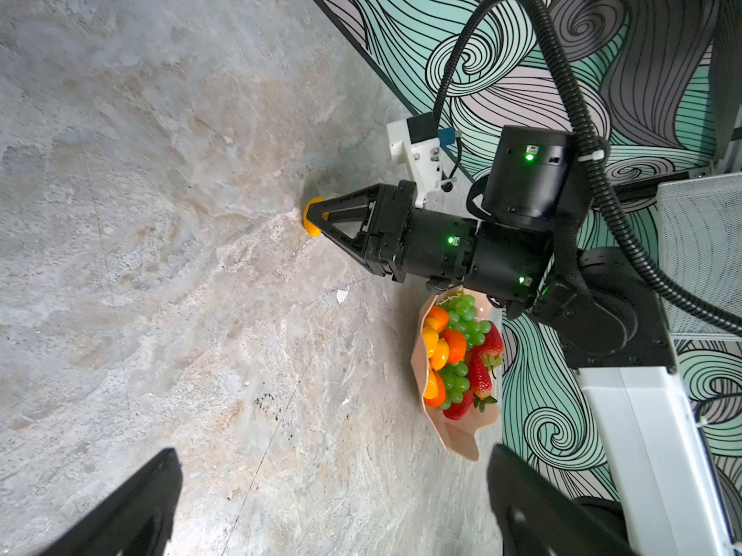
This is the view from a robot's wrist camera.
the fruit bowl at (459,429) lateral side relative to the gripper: right
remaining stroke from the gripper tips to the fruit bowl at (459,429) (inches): 9.9
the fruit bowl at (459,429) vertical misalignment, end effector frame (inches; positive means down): 11.8
